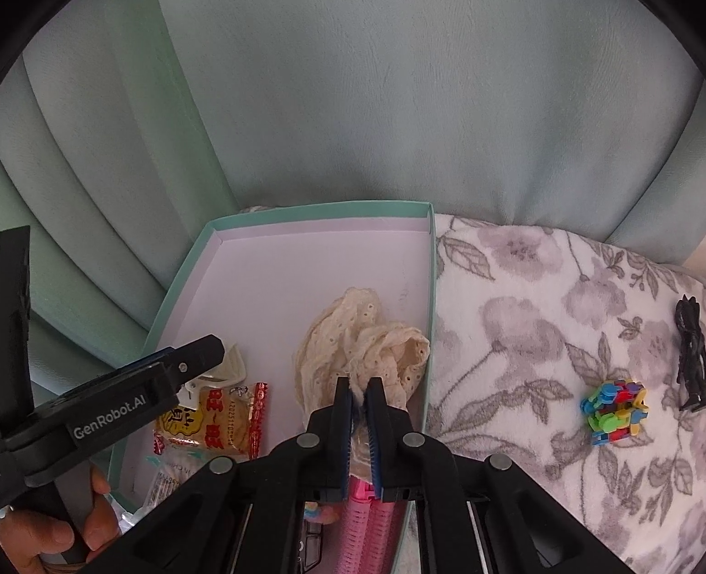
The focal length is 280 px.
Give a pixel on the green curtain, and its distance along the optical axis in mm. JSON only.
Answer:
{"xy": [395, 103], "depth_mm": 162}

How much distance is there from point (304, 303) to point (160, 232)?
0.16m

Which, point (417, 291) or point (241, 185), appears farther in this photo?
point (241, 185)

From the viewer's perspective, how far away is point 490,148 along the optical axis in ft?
0.56

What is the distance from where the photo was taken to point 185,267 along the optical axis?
0.24 m

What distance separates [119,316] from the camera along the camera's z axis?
0.636ft

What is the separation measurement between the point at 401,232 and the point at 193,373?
7.50 inches

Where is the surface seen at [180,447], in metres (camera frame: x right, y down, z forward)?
(-0.117, 0.104, 0.139)

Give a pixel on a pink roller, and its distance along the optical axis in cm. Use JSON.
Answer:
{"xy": [372, 515], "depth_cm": 10.2}

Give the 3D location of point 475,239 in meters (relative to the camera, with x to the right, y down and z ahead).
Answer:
(0.100, -0.041, 0.214)

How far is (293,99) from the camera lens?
0.559ft

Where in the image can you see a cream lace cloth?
[349, 337]

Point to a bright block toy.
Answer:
[617, 410]

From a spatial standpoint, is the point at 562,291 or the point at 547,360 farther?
the point at 562,291

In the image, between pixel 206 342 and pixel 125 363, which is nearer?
pixel 206 342

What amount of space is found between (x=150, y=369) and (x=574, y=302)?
263 millimetres

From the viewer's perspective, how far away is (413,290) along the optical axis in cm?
20.2

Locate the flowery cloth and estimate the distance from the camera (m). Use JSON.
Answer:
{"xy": [523, 327], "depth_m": 0.168}

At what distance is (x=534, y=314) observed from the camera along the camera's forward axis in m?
0.17

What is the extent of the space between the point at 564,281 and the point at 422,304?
0.12 m

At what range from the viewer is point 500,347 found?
0.16 meters

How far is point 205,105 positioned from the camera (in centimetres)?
18.0
